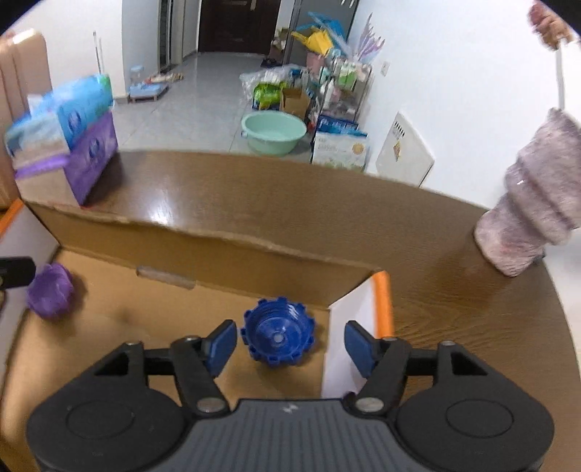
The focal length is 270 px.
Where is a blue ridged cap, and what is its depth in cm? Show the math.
Pixel: (278, 332)
Edge pixels: (278, 297), (278, 366)
Apparent size = 366 − 297 = 69 px
Physical size ≈ 5.2 cm
Depth = focal length × physical size / apparent size = 270 × 5.2 / 69 = 20.3 cm
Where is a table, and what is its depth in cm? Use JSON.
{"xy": [454, 309], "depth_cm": 25.9}
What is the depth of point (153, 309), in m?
0.200
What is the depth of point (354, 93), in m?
1.465
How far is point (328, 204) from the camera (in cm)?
31.4
